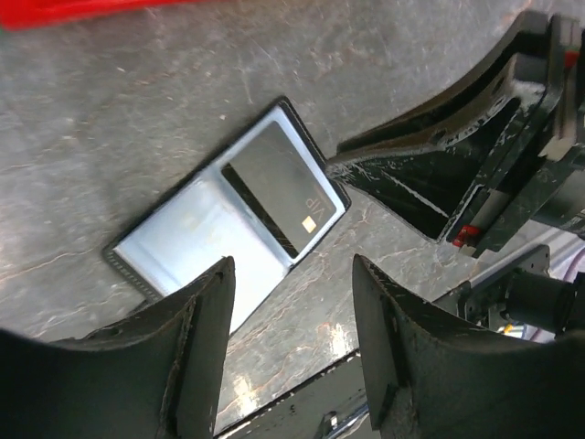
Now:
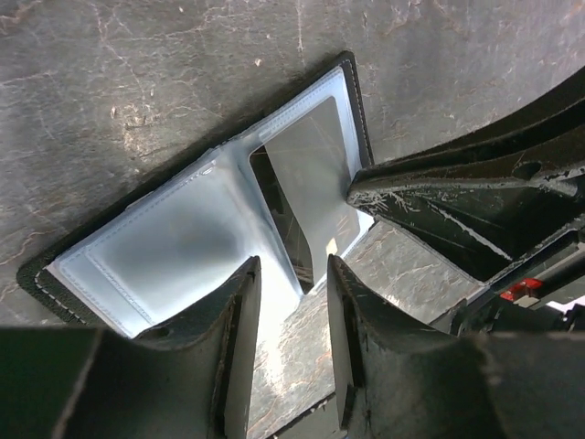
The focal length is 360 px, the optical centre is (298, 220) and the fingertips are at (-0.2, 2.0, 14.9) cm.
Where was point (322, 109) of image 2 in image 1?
[268, 130]
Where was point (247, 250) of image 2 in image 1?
[235, 234]
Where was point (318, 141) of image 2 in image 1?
[271, 151]
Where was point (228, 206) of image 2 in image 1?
[216, 204]
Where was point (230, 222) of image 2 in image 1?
[220, 215]
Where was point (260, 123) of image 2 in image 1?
[227, 150]
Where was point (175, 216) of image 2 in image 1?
[182, 214]
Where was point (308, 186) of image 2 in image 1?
[272, 182]
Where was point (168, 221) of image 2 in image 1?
[179, 218]
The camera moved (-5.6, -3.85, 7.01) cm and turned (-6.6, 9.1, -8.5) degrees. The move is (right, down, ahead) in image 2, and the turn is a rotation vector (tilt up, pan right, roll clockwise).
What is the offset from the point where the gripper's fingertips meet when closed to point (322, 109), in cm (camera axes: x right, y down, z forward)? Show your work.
In image 1: (268, 130)
Lens distortion: small
Without the rotation = (268, 130) rotated by (6.6, -9.1, 8.5) degrees = (225, 74)
Parallax in x = 225 - 322 = -97 px
Pixels from centre = 225 - 298 = -73 px
Depth = (focal length * move right - pixels from centre * move ahead) / parallax = (360 * (-5.6) - (-73) * 7.01) / (-97) = (-2016 - (-511.73)) / (-97) = -1504.27 / (-97) = 15.5 cm
Right of the camera = (x - centre x) * depth / focal length = (322 - 298) * 15.5 / 360 = 1.0 cm
Down from the camera = (y - centre y) * depth / focal length = (109 - 220) * 15.5 / 360 = -4.8 cm
Offset = (right, down, depth) - fingertips = (1.0, -4.8, 15.5) - (-0.2, 2.0, 14.9) = (1.2, -6.8, 0.6) cm
Between the fingers? no
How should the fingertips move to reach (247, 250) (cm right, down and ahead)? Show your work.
In image 1: (235, 234)
Lens distortion: small
Without the rotation = (235, 234) rotated by (6.6, -9.1, 8.5) degrees = (175, 178)
Parallax in x = 175 - 247 = -72 px
Pixels from centre = 175 - 298 = -123 px
Depth = (focal length * move right - pixels from centre * move ahead) / parallax = (360 * (-5.6) - (-123) * 7.01) / (-72) = (-2016 - (-862.23)) / (-72) = -1153.77 / (-72) = 16.0 cm
Right of the camera = (x - centre x) * depth / focal length = (247 - 298) * 16.0 / 360 = -2.3 cm
Down from the camera = (y - centre y) * depth / focal length = (250 - 220) * 16.0 / 360 = 1.3 cm
Offset = (right, down, depth) - fingertips = (-2.3, 1.3, 16.0) - (-0.2, 2.0, 14.9) = (-2.1, -0.7, 1.1) cm
Between the fingers? maybe
